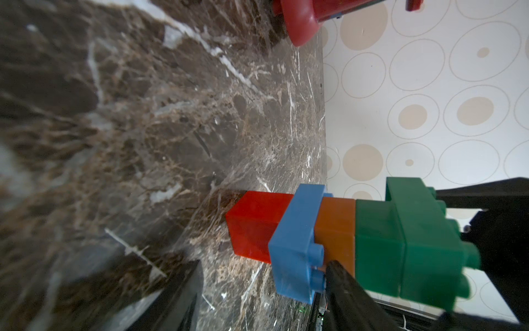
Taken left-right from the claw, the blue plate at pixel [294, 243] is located 16 mm to the right.
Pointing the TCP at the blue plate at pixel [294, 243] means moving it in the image up.
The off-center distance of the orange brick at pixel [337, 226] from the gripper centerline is 38 mm to the right.
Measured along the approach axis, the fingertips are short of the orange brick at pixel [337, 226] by 9 mm.
